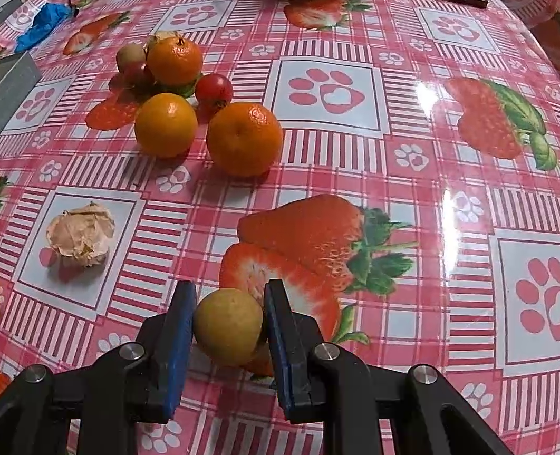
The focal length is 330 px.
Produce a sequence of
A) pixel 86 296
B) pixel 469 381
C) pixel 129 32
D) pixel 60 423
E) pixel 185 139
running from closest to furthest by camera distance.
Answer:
pixel 60 423, pixel 469 381, pixel 86 296, pixel 185 139, pixel 129 32

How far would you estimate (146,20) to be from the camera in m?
0.266

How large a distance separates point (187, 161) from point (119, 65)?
113 mm

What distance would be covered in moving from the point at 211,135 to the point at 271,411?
4.81 inches

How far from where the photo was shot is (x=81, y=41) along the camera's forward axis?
0.874ft

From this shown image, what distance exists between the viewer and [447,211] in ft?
0.483

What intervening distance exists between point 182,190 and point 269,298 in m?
0.085

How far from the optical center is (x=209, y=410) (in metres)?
0.112

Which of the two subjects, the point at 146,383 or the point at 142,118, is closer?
the point at 146,383

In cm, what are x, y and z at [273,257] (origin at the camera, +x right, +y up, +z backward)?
(-0.3, -1.3, -14.2)

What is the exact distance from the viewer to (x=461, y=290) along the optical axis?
0.129 m

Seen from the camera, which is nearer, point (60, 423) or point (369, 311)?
point (60, 423)

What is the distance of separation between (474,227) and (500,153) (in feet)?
0.196

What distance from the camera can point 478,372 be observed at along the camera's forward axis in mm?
111

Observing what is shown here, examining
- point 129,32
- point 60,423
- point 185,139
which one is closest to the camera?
point 60,423

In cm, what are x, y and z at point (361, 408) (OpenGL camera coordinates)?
(1.8, -3.8, -5.9)

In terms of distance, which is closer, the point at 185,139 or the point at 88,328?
the point at 88,328

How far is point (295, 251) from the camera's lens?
14.2 centimetres

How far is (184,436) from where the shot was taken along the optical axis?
0.348 feet

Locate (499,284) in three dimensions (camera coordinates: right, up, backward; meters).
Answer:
(0.105, -0.028, -0.128)

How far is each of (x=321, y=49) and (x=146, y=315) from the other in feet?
0.676

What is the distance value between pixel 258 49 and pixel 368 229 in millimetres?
160

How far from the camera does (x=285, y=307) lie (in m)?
0.098
